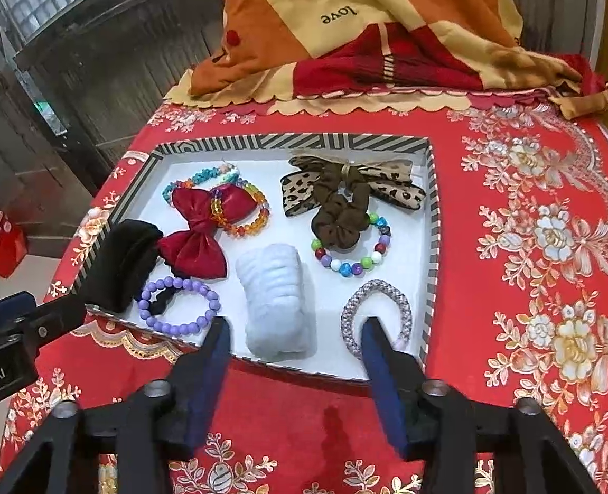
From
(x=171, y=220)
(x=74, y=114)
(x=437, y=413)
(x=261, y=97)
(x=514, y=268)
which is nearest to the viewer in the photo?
(x=437, y=413)

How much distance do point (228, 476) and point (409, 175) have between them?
0.926 feet

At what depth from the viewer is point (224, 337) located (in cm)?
10.9

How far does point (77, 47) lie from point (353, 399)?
1.072m

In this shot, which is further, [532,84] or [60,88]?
[60,88]

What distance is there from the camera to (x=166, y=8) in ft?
1.861

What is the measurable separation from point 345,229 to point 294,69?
0.299 meters

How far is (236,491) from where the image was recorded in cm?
18.2

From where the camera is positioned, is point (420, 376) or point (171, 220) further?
point (171, 220)

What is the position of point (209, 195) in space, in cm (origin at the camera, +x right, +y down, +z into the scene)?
(-9.5, -5.2, 31.7)

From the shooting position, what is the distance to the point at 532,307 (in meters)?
0.214

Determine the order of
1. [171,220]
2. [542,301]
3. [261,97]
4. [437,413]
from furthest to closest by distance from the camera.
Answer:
[261,97] → [171,220] → [542,301] → [437,413]

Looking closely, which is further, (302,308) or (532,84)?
(532,84)

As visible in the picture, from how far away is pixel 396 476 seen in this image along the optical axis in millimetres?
172

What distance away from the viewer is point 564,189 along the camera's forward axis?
0.267 meters

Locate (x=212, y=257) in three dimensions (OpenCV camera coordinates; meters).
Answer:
(-0.081, 0.010, 0.283)

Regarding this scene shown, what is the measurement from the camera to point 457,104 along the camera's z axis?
368mm

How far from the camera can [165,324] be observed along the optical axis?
261 millimetres

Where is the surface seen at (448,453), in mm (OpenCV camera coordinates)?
(31, 44, 55)

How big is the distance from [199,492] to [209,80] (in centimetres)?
56.8

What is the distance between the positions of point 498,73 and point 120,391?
1.965ft

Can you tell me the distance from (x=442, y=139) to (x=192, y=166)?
0.308 m

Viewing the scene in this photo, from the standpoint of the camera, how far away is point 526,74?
1.136ft
